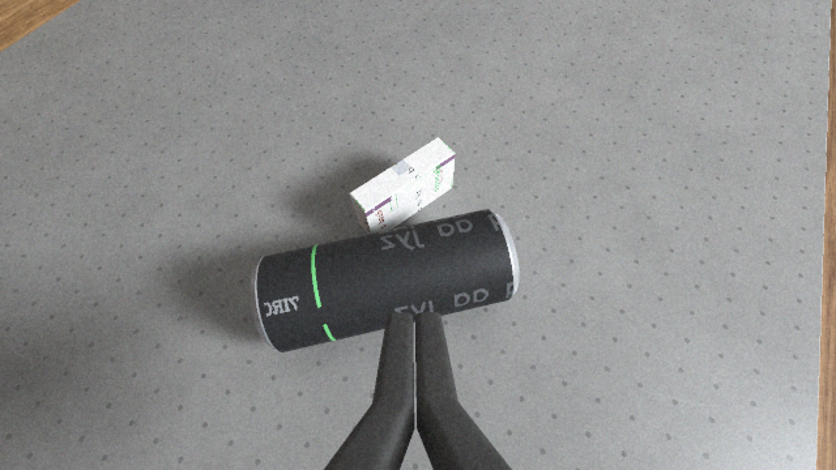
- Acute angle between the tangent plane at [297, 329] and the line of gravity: 34 degrees
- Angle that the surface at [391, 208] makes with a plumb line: 0 degrees
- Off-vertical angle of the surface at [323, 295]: 66 degrees
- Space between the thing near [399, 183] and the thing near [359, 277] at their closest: 1 cm
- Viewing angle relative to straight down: 27 degrees
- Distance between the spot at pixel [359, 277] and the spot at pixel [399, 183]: 7 cm
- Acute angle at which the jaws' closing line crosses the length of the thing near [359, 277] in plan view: 12 degrees
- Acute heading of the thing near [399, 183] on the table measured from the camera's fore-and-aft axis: 55 degrees
